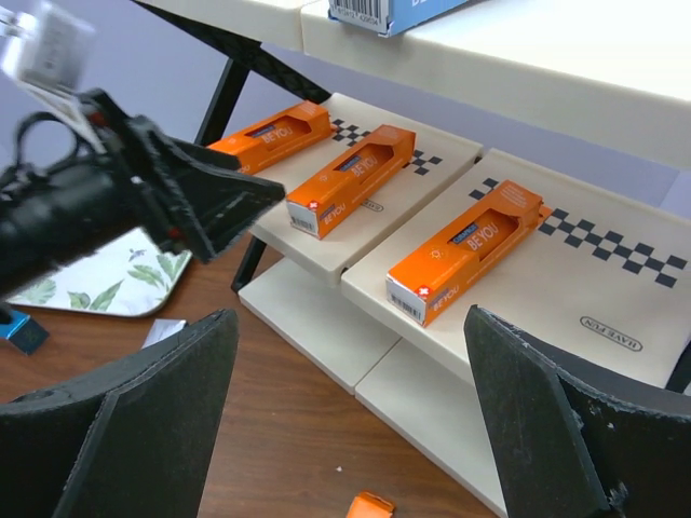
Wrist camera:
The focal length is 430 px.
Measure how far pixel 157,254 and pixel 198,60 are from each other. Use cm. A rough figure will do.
Around 32 cm.
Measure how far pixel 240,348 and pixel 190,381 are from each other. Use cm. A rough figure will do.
Around 50 cm.
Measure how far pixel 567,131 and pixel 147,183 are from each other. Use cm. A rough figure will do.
Around 23 cm.
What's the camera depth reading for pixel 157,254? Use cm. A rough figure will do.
Around 72 cm.
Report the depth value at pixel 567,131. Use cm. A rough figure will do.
Around 15 cm.
